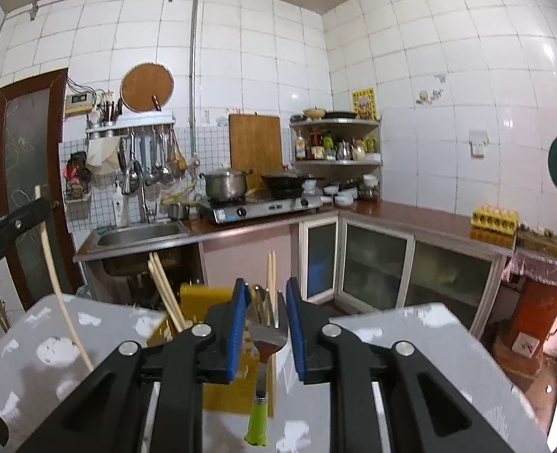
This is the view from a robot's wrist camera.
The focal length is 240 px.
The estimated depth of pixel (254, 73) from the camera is 165.7 centimeters.
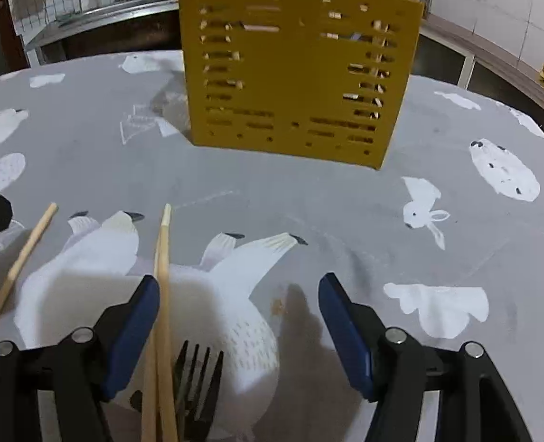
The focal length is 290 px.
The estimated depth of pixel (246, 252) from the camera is 16.0 centimeters.
